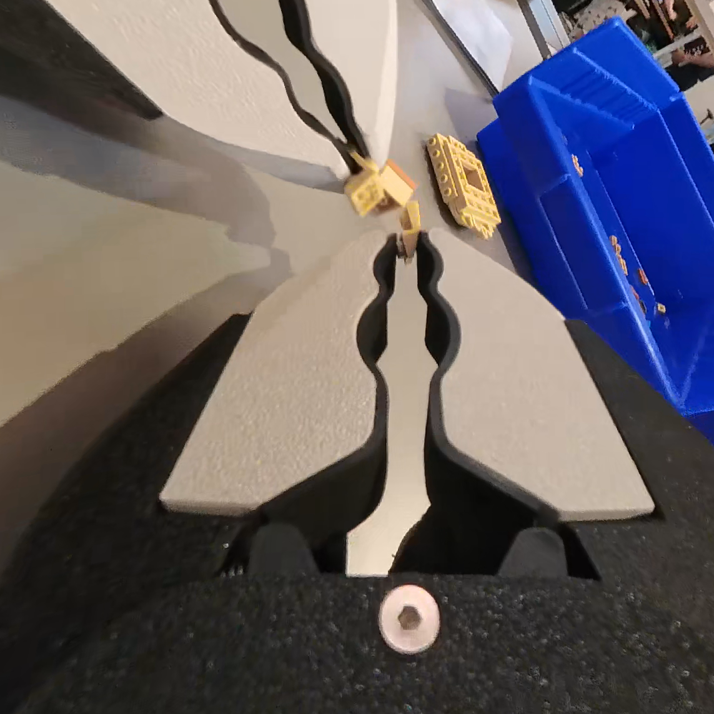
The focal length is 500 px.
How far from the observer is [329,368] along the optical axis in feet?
0.284

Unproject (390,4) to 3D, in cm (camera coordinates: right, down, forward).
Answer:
(0.8, -8.0, 10.1)

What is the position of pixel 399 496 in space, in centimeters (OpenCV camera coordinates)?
(1.6, 4.4, 17.7)

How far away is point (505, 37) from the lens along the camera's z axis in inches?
16.08

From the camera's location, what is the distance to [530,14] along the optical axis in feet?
1.674

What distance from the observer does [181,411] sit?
0.081m

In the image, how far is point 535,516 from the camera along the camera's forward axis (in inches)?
2.63

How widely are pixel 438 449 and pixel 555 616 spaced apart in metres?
0.025

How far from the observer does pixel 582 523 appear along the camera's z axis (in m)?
0.065

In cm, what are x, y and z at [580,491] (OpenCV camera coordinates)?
(3.0, 1.7, 6.8)

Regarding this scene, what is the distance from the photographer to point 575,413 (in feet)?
0.252

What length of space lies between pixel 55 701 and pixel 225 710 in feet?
0.049

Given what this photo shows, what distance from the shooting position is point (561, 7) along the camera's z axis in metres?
3.220

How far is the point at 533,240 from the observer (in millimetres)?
291
